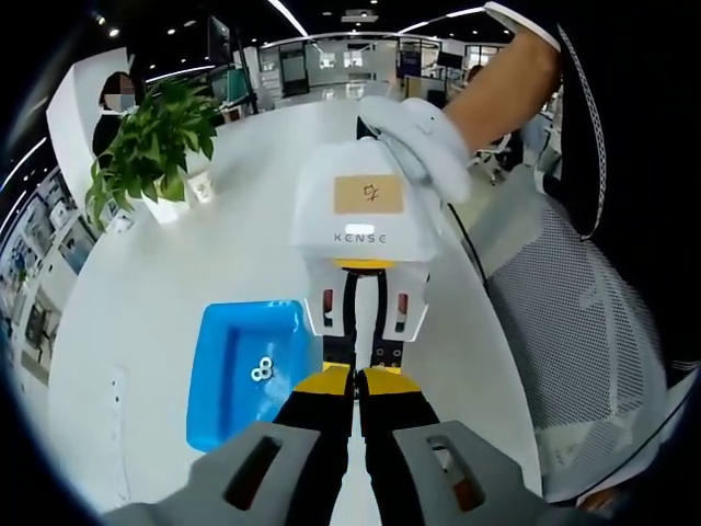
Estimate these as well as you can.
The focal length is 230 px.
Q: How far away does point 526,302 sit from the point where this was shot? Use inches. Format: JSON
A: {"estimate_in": 9.7}
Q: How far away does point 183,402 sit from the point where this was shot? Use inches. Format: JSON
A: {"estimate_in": 7.5}
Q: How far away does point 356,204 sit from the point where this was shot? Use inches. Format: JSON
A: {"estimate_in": 3.2}
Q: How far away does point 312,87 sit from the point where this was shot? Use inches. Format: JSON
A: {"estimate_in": 167.6}
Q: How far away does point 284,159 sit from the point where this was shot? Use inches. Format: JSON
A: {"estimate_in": 23.5}
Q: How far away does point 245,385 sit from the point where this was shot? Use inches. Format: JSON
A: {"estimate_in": 8.5}
